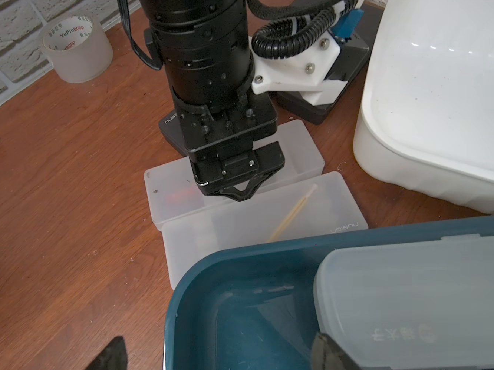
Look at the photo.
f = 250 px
1. Where would the white tub seen at (472, 131) land, top or bottom, once the image is given a quarter-turn clockwise?
A) bottom B) top
A) bottom
2. If the robot grabbed at the view's centre and missed the white tub seen at (472, 131), on which side of the white tub seen at (472, 131) did that attempt land, right or left?
A) left B) right
A) left
3. To drag the tape roll toward the centre of the photo, which way should it be pulled, right or left?
A) left B) right
B) right
4. Which side of the tape roll do I nudge, right or left, so it ends up farther from the middle of the image?
A) right B) left
A) right
